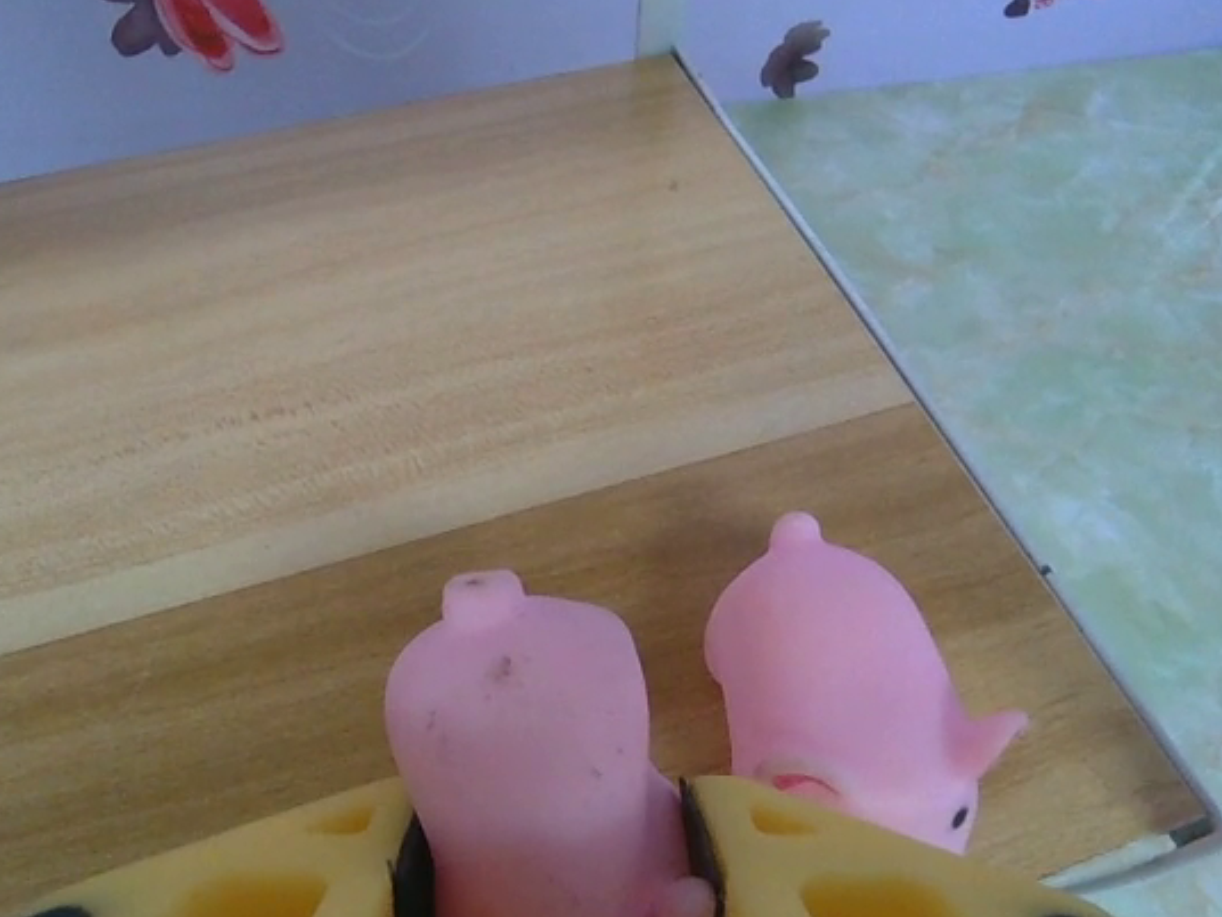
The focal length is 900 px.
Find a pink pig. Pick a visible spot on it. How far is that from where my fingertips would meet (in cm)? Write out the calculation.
Where the fingertips would meet: pixel (559, 763), depth: about 9.5 cm
Pink pig: pixel (846, 712), depth: about 10.6 cm
Ahead = object depth - fingertip depth = 10.6 - 9.5 = 1.1 cm
Right of the fingertips: about 3.4 cm
Down from the fingertips: about -0.3 cm
Total distance = sqrt(ahead^2 + right^2 + down^2) = sqrt(1.1^2 + 3.4^2 + (-0.3)^2) = 3.6 cm
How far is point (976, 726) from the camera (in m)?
0.104
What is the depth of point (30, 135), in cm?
41.6
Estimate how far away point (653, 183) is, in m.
0.198
